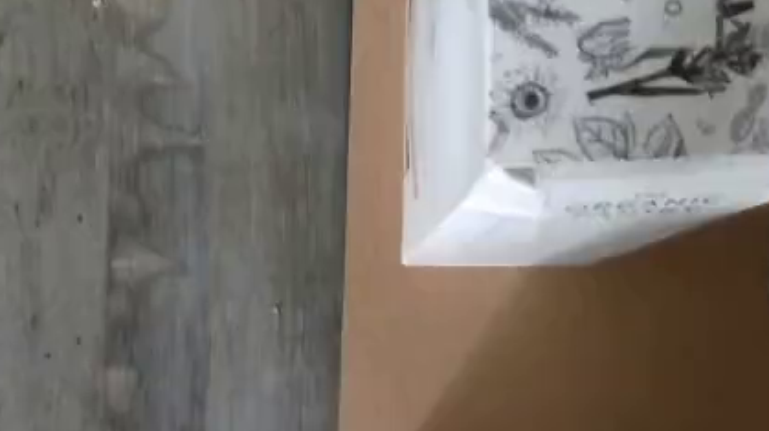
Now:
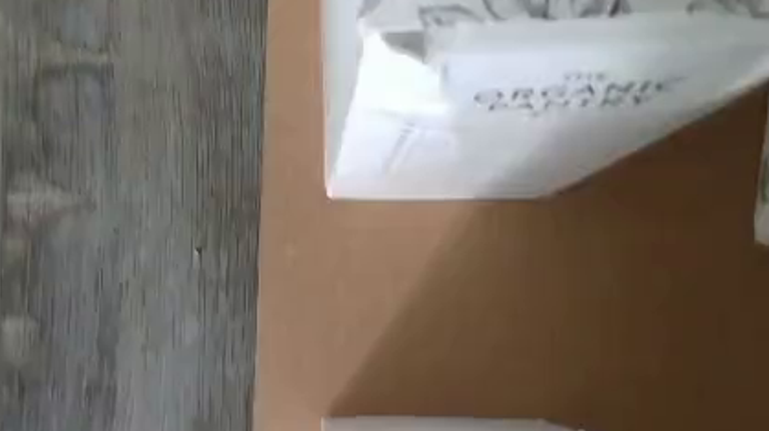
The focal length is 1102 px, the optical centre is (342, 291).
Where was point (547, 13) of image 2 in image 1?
[627, 156]
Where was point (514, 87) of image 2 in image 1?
[596, 201]
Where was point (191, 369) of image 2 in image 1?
[271, 414]
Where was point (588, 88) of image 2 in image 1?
[652, 202]
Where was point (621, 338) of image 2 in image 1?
[657, 388]
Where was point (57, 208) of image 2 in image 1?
[155, 271]
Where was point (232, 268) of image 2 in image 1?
[307, 324]
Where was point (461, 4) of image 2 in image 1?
[564, 148]
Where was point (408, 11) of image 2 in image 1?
[524, 153]
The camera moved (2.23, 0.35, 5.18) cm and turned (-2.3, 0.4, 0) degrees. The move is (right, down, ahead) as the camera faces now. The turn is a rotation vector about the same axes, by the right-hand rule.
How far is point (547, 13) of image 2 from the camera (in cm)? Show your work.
Same point in image 1: (627, 156)
Lens distortion: small
Corrected for the turn = (627, 156) rotated by (2.3, -0.4, 0) degrees = (620, 111)
Disparity in y = 111 − 13 = 98 px
Pixels from centre = 111 − 291 = -180 px
Depth = (focal length × move down − pixels from centre × move ahead) ÷ disparity = (1102 × 0.35 − (-180) × 5.18) ÷ 98 = (385.7 − (-932.4)) ÷ 98 = 1318.1 ÷ 98 = 13.4 cm
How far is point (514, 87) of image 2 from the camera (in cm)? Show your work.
Same point in image 1: (596, 201)
Lens distortion: small
Corrected for the turn = (596, 201) rotated by (2.3, -0.4, 0) degrees = (589, 156)
Disparity in x = 589 − 514 = 75 px
Pixels from centre = 589 − 342 = 247 px
Depth = (focal length × move right − pixels from centre × move ahead) ÷ disparity = (1102 × 2.23 − 247 × 5.18) ÷ 75 = (2457.46 − 1279.46) ÷ 75 = 1178 ÷ 75 = 15.7 cm
